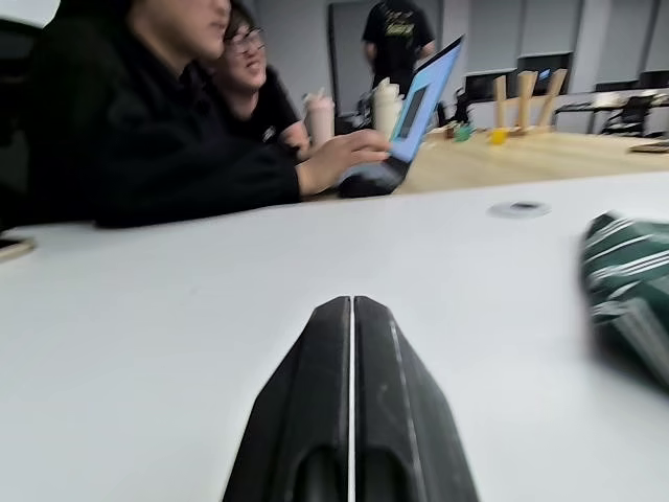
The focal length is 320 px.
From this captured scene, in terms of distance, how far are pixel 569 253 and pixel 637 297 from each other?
119 millimetres

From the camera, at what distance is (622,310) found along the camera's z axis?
5.93 inches

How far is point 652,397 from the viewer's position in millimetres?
135

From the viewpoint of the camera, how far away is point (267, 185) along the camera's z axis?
479 millimetres

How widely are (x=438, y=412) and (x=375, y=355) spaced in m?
0.016

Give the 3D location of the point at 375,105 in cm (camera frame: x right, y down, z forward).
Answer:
(8.7, -41.5, 79.2)

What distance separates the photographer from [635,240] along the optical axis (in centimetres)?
19.0

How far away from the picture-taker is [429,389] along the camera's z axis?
0.204 ft

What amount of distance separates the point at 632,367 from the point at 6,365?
35.4 cm

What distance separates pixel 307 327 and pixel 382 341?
2.0 cm

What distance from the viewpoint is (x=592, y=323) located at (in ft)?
0.593

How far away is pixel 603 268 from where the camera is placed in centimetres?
19.0

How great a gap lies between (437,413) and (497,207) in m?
0.374

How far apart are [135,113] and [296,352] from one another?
1.705 feet

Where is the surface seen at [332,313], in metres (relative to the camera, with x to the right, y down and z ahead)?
(-0.002, 0.011, 0.081)

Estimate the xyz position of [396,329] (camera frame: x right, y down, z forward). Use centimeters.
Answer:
(1.3, 1.4, 7.6)

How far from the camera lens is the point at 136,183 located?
42.4 cm

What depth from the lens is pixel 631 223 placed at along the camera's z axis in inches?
8.32
